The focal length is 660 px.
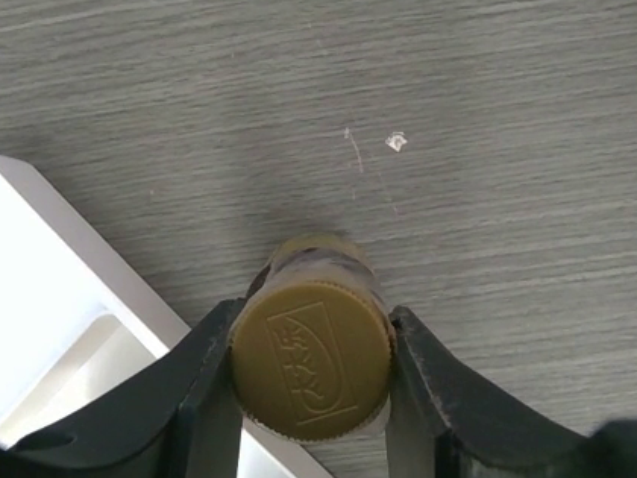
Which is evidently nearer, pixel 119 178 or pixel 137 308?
pixel 137 308

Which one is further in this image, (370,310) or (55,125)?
(55,125)

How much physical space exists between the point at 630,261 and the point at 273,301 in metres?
0.19

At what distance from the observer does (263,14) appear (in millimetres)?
265

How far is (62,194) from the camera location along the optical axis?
0.27m

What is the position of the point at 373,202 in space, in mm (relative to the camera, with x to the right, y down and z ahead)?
(22, -15, 262)

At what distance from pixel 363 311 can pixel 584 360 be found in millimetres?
178

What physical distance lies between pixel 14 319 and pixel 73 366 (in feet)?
0.11

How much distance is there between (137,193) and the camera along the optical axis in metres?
0.27

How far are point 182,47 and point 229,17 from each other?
23mm

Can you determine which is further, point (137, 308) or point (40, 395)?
point (40, 395)

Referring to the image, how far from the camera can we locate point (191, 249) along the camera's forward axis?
0.27 metres

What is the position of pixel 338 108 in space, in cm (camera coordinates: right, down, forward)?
(0.8, -5.2, 26.3)

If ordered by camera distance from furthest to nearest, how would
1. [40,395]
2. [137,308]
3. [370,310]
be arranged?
[40,395] > [137,308] > [370,310]

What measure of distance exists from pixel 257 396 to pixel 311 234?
0.15 metres

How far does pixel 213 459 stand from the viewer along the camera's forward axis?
10.1cm

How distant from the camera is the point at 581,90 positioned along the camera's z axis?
258mm

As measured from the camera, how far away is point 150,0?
0.876ft

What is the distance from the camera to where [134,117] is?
267 millimetres

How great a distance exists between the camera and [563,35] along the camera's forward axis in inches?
10.17

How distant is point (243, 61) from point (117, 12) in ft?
0.18

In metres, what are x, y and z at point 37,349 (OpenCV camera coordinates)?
(-0.114, 0.045, 0.266)

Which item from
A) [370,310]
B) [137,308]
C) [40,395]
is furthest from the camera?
[40,395]
